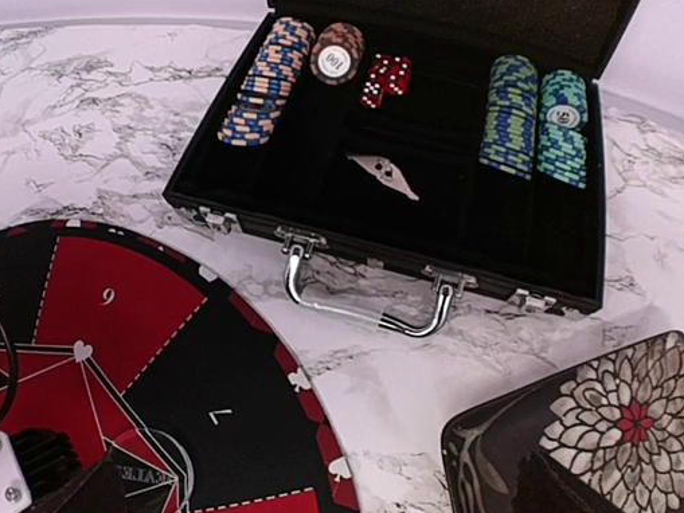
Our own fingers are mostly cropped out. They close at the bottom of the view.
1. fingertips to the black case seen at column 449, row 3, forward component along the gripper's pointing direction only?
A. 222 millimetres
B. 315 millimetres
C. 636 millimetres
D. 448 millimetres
B.
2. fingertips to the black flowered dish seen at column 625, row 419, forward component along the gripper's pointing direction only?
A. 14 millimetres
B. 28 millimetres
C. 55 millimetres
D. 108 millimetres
D.
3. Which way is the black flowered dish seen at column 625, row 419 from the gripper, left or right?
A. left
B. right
B.
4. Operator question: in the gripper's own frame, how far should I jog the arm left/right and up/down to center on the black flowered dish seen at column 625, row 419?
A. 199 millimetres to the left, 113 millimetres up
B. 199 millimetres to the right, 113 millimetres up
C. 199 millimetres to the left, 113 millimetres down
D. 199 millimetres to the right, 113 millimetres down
D.
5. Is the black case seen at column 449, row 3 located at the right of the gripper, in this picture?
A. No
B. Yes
B.
